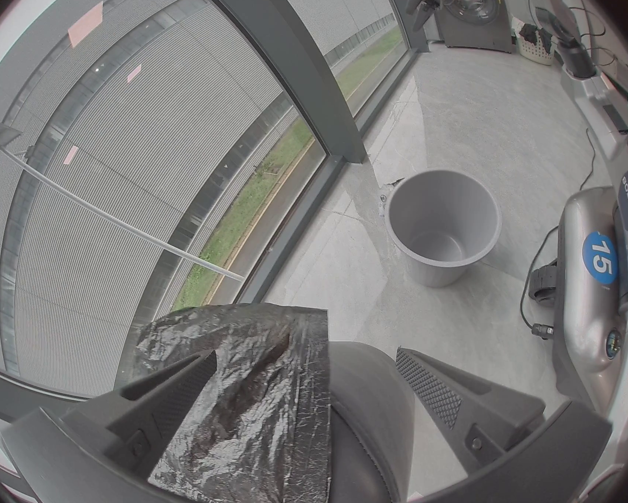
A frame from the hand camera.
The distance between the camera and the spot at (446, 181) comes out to 36 centimeters.
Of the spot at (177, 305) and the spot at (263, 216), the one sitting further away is the spot at (263, 216).
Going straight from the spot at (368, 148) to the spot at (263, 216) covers 57 centimeters.
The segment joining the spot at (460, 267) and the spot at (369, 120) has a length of 88 centimeters.
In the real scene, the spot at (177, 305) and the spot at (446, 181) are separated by 84 centimeters, point to point.
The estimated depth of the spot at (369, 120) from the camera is 84 centimeters.
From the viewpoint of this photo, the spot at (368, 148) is 81 centimeters away.
